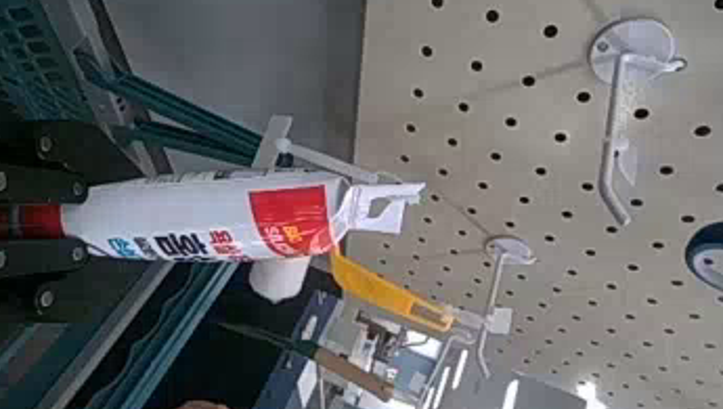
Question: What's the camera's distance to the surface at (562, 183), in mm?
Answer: 292 mm.

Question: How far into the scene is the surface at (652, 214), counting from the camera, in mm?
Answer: 284 mm.

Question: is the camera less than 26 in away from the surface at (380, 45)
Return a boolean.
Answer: True

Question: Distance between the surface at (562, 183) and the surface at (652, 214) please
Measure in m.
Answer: 0.055 m.

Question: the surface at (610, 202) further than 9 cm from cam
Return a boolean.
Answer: True

